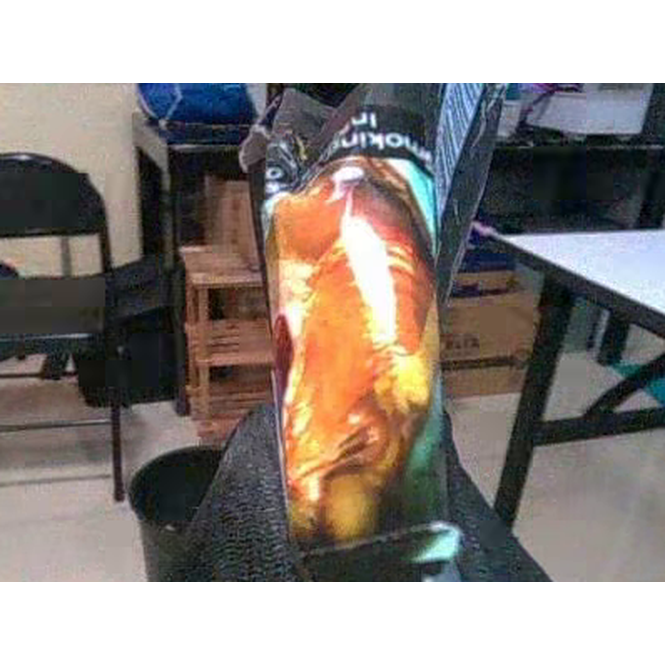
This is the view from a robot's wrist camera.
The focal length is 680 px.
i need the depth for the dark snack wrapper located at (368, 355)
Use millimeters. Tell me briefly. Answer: Roughly 61 mm.
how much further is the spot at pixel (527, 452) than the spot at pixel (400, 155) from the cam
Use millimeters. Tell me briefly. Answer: 780 mm farther.
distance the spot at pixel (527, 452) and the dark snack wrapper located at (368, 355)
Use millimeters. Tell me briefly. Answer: 837 mm or so.
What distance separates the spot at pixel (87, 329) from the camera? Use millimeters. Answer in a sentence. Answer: That's 1257 mm.
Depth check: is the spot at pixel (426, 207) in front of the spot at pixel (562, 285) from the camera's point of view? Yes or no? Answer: yes
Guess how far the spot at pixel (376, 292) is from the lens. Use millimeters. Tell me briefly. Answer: 63 mm from the camera.
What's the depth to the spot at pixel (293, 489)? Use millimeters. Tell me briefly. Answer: Around 60 mm.
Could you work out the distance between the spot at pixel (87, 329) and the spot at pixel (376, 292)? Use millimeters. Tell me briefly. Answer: Close to 1281 mm.
